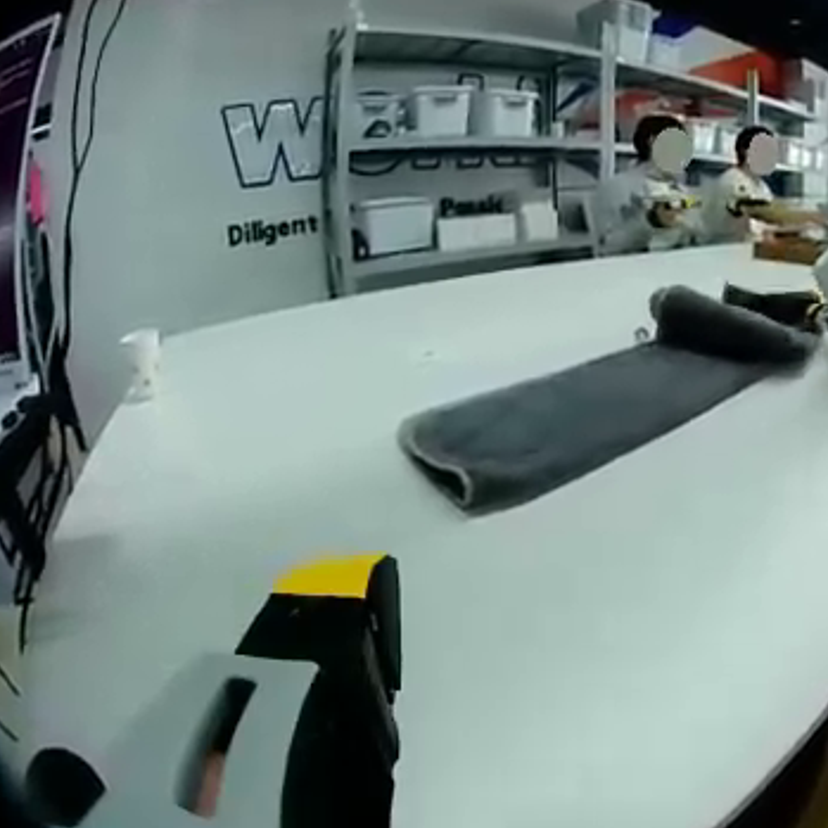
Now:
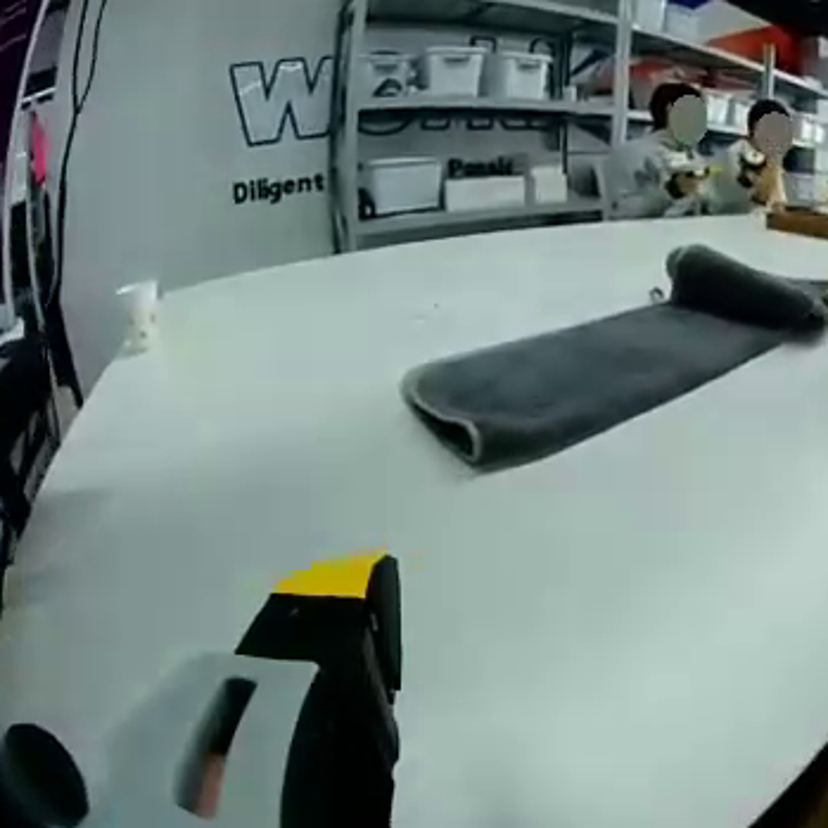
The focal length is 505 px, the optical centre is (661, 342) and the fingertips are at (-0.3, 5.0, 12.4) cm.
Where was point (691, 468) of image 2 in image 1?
[672, 505]
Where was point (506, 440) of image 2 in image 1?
[496, 485]
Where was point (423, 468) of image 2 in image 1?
[419, 513]
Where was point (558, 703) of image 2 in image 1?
[546, 727]
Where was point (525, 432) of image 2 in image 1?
[514, 477]
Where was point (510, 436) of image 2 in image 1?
[500, 481]
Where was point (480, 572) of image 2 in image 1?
[474, 609]
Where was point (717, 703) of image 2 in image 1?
[692, 719]
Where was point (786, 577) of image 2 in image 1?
[759, 603]
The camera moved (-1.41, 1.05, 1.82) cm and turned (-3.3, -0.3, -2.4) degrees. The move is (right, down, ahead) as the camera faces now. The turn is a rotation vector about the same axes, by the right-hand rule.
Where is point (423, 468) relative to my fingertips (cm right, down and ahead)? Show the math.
Same point in image 1: (419, 513)
Lens distortion: too large to triangulate
Depth by eye ≈ 27.8 cm
Right of the camera ≈ -14.6 cm
Down from the camera ≈ 7.8 cm
From the fingertips = (right, down, depth) − fingertips = (-14.6, 7.8, 27.8) − (-0.3, 5.0, 12.4) = (-14.3, 2.8, 15.4) cm
Between the fingers? no
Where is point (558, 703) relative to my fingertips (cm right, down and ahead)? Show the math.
Same point in image 1: (546, 727)
Lens distortion: too large to triangulate
Depth by eye ≈ 14.5 cm
Right of the camera ≈ -3.7 cm
Down from the camera ≈ 13.0 cm
From the fingertips = (right, down, depth) − fingertips = (-3.7, 13.0, 14.5) − (-0.3, 5.0, 12.4) = (-3.4, 8.0, 2.1) cm
Between the fingers? no
